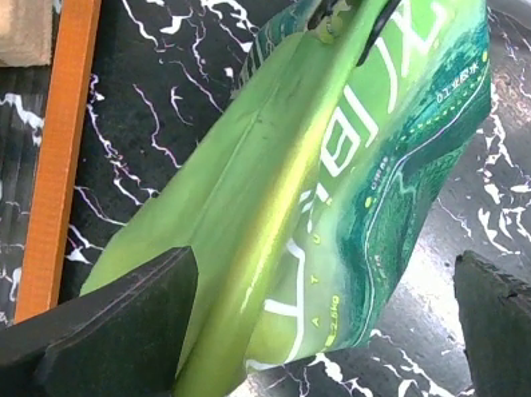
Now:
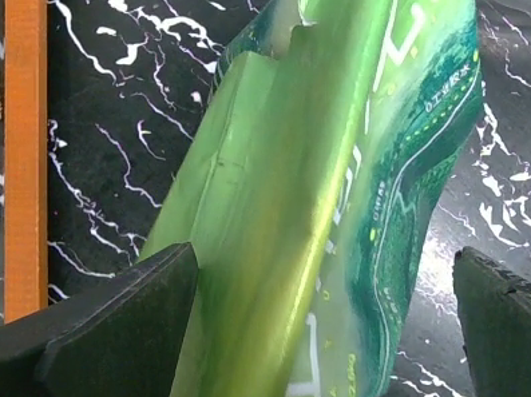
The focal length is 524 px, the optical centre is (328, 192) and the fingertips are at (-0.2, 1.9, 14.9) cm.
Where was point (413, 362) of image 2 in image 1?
[397, 348]
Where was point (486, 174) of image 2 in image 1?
[488, 181]
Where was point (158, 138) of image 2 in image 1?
[188, 105]
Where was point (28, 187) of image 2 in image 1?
[65, 131]
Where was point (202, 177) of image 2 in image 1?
[240, 129]
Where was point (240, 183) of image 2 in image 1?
[273, 139]
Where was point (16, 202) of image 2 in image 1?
[52, 143]
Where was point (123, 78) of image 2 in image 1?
[165, 45]
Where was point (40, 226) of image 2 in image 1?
[70, 168]
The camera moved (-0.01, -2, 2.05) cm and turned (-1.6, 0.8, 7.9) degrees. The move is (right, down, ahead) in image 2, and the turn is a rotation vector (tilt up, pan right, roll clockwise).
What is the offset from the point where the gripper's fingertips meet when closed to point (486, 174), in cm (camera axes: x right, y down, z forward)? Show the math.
Match in image 1: (488, 181)
Lens distortion: small
With the camera's turn undone = (488, 181) rotated by (1.6, -0.8, -7.9) degrees = (476, 145)
Shift in y = 145 - 174 = -29 px
Pixels from centre = 145 - 192 = -47 px
Depth = (focal length * move down - pixels from centre * move ahead) / shift = (524 * (-2) - (-47) * 2.05) / (-29) = (-1048 - (-96.35)) / (-29) = -951.65 / (-29) = 32.8 cm
Right of the camera = (x - centre x) * depth / focal length = (486 - 328) * 32.8 / 524 = 9.9 cm
Down from the camera = (y - centre y) * depth / focal length = (174 - 192) * 32.8 / 524 = -1.1 cm
Offset = (right, down, depth) - fingertips = (9.9, -1.1, 32.8) - (-0.2, 1.9, 14.9) = (10.1, -3.0, 17.9) cm
If I closed now, would that point be between the fingertips? no
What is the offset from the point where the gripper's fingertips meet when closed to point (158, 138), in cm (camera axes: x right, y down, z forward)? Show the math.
Match in image 1: (188, 105)
Lens distortion: small
With the camera's turn undone = (188, 105) rotated by (1.6, -0.8, -7.9) degrees = (168, 110)
Shift in y = 110 - 138 = -28 px
Pixels from centre = 110 - 192 = -82 px
Depth = (focal length * move down - pixels from centre * move ahead) / shift = (524 * (-2) - (-82) * 2.05) / (-28) = (-1048 - (-168.1)) / (-28) = -879.9 / (-28) = 31.4 cm
Right of the camera = (x - centre x) * depth / focal length = (158 - 328) * 31.4 / 524 = -10.2 cm
Down from the camera = (y - centre y) * depth / focal length = (138 - 192) * 31.4 / 524 = -3.2 cm
Offset = (right, down, depth) - fingertips = (-10.2, -3.2, 31.4) - (-0.2, 1.9, 14.9) = (-10.0, -5.1, 16.5) cm
If I closed now, would that point be between the fingertips? no
